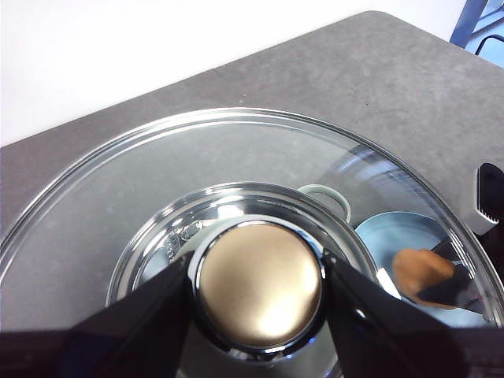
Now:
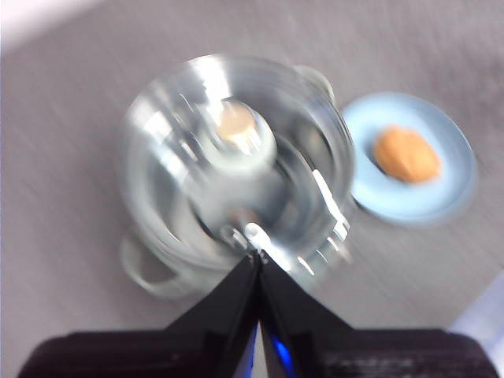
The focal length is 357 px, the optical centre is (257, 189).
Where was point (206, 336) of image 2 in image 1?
on the gripper
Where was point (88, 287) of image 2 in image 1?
out of view
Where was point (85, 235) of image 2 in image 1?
hidden
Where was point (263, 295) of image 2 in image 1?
on the gripper
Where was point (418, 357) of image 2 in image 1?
on the gripper
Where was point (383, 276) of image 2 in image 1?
out of view
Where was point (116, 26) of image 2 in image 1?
[111, 116]
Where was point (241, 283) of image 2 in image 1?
on the gripper
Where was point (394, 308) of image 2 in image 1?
out of view
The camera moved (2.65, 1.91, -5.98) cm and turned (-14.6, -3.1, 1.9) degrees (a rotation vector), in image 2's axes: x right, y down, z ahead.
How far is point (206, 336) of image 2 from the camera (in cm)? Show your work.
Same point in image 1: it moves with the camera, so can't triangulate
Estimated depth ~ 5.8 cm
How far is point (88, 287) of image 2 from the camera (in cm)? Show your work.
Same point in image 1: out of view, so can't triangulate
Estimated depth ~ 48.1 cm
